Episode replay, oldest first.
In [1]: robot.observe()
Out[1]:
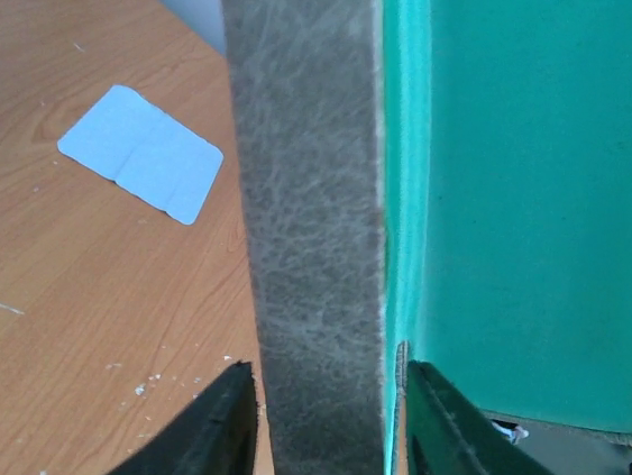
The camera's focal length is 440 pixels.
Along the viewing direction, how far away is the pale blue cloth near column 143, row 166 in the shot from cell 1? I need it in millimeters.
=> approximately 438 mm
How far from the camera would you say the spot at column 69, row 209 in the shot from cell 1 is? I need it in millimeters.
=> approximately 362 mm
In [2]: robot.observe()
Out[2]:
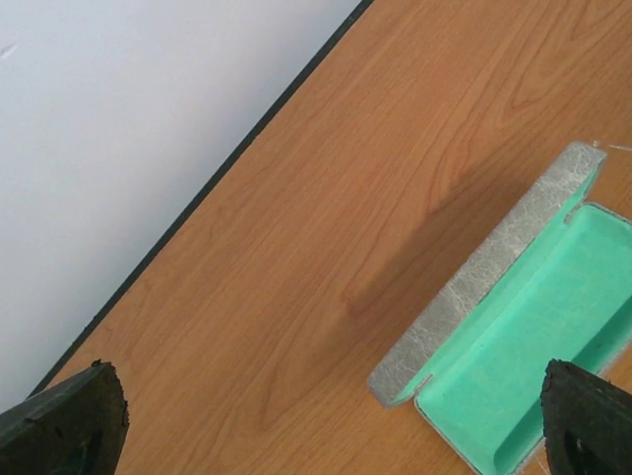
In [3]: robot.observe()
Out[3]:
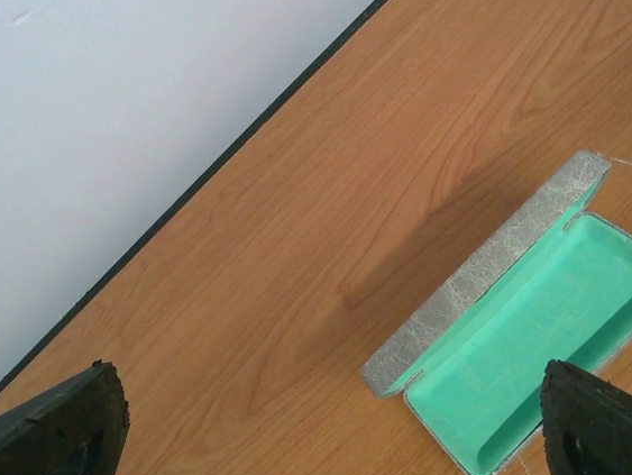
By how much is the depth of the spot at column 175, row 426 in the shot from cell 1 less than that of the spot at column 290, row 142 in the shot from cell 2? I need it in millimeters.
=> 346 mm
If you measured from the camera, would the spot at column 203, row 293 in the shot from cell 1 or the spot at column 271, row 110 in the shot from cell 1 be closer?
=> the spot at column 271, row 110 in the shot from cell 1
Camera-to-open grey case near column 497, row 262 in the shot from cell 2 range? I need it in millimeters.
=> approximately 204 mm
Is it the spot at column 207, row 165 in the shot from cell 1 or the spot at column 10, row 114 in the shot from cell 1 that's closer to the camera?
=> the spot at column 10, row 114 in the shot from cell 1
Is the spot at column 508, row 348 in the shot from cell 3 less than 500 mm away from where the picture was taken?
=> yes
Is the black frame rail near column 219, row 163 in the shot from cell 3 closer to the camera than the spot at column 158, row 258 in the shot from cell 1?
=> no
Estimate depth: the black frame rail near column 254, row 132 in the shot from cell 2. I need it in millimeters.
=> approximately 465 mm
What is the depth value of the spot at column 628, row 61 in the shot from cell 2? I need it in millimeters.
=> approximately 289 mm
